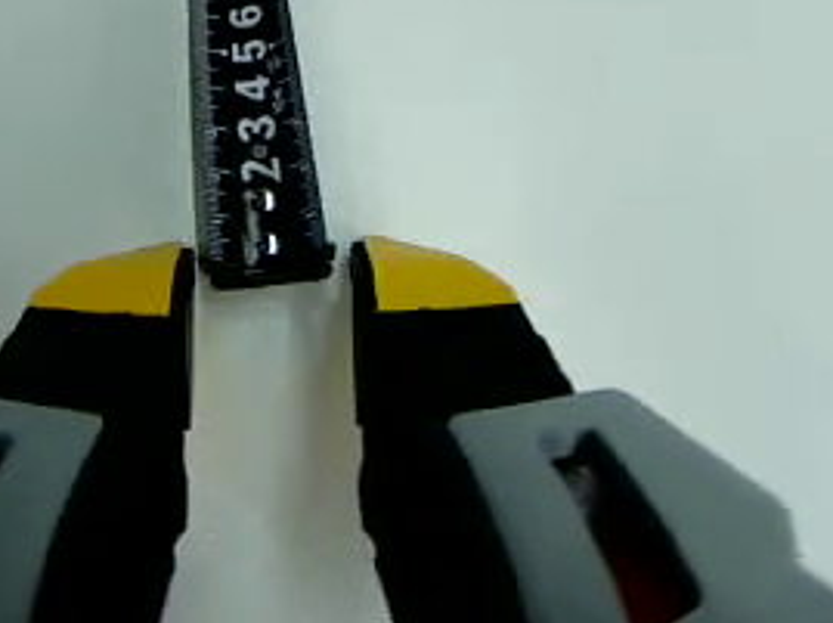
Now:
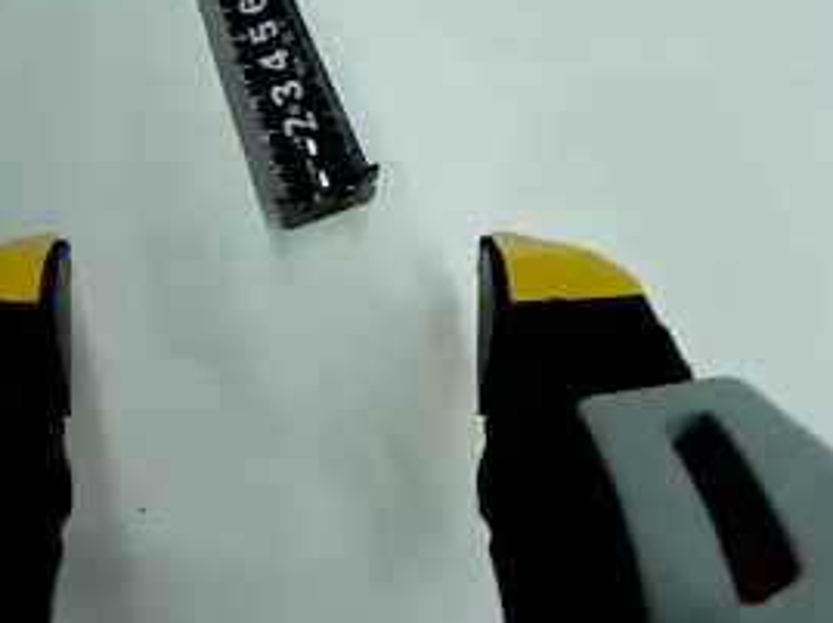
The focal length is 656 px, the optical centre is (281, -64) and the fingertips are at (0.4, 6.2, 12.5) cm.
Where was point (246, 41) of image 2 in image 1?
[225, 58]
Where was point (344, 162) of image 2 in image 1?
[300, 229]
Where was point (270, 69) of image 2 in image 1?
[245, 97]
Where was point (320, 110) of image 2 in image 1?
[289, 159]
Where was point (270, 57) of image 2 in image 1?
[249, 82]
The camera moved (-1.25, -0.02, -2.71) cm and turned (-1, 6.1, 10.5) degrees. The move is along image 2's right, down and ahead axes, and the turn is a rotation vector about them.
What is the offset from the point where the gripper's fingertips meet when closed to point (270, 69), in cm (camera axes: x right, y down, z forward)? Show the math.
Same point in image 1: (245, 97)
Lens distortion: small
With the camera's turn undone = (245, 97) rotated by (1, -6.1, -10.5) degrees = (204, 97)
Parallax in x = 204 − 270 = -66 px
Pixels from centre = 204 − 281 = -77 px
Depth = (focal length × move right − pixels from centre × move ahead) ÷ parallax = (656 × (-1.25) − (-77) × (-2.71)) ÷ (-66) = (-820 − 208.67) ÷ (-66) = -1028.67 ÷ (-66) = 15.6 cm
Right of the camera = (x − centre x) × depth ÷ focal length = (270 − 281) × 15.6 ÷ 656 = -0.3 cm
Down from the camera = (y − centre y) × depth ÷ focal length = (69 − (-64)) × 15.6 ÷ 656 = 3.2 cm
Offset = (right, down, depth) − fingertips = (-0.3, 3.2, 15.6) − (0.4, 6.2, 12.5) = (-0.7, -3.0, 3.1) cm
Between the fingers? no
